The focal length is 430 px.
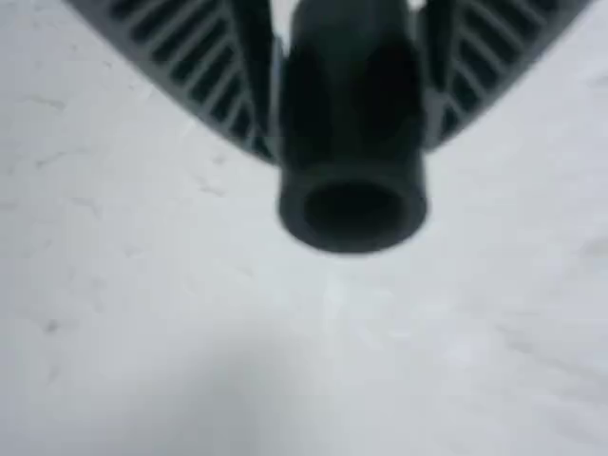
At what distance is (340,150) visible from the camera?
0.08 meters

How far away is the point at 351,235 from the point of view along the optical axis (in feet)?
0.29

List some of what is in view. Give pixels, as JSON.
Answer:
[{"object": "dark sleeve", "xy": [353, 195]}]
